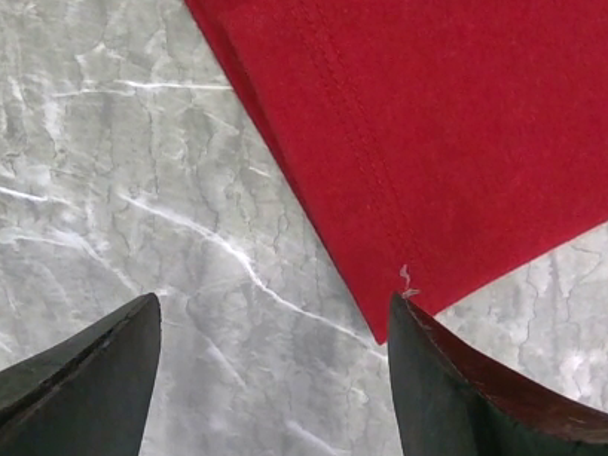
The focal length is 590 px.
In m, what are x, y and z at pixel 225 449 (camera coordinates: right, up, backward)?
(-0.030, -0.084, -0.219)

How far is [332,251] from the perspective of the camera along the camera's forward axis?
0.188 meters

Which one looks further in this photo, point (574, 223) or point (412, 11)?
point (574, 223)

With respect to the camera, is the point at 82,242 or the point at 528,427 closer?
the point at 528,427

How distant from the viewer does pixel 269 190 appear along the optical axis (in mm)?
183

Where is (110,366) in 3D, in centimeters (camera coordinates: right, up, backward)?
(-3.6, -2.6, -10.9)

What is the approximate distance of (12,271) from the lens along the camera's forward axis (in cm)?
18.7

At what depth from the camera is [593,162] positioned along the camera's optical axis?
182mm

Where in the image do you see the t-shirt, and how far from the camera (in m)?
[503,79], 0.171 m

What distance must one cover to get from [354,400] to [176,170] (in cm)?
10.6

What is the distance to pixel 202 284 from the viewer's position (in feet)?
0.634

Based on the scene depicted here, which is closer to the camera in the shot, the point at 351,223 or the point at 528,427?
the point at 528,427

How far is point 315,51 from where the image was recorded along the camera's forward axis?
16.5cm

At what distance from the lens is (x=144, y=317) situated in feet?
0.440

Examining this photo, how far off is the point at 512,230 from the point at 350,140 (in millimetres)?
61

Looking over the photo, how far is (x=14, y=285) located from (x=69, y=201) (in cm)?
3.6

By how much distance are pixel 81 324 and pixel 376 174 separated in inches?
4.35

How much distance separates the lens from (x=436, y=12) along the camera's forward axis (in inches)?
6.47
